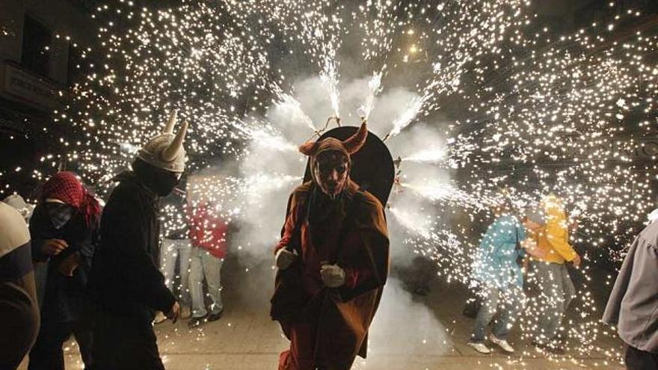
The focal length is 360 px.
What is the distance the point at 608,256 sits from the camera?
999 centimetres

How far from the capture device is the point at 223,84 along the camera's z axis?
10.8 meters

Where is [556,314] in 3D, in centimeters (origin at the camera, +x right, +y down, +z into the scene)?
(330, 187, 517)

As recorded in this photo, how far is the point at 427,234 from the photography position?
29.9ft

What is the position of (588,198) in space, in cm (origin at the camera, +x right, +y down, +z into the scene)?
(656, 34, 903)

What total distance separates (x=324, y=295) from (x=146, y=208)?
59.0 inches

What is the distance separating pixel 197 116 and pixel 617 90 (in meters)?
11.3

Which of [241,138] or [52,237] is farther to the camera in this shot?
[241,138]

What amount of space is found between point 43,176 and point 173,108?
5.65 metres

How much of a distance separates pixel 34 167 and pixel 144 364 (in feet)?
42.3

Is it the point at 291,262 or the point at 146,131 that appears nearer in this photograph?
the point at 291,262

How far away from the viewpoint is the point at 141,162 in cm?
280

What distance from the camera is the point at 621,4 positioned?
10.2 m

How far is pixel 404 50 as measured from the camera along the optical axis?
33.9 ft

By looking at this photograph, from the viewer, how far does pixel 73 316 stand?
3141 mm

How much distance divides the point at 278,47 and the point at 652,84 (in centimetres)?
976

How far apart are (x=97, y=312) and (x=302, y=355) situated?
153 centimetres

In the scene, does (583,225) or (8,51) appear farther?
(8,51)

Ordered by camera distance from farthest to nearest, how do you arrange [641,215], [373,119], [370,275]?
[641,215], [373,119], [370,275]

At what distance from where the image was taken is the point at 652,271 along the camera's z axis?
2850mm

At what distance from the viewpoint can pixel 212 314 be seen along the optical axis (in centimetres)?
586

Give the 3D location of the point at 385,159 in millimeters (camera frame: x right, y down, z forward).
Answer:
(517, -233, 3264)

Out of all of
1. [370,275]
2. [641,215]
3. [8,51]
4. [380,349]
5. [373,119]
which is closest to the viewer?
[370,275]
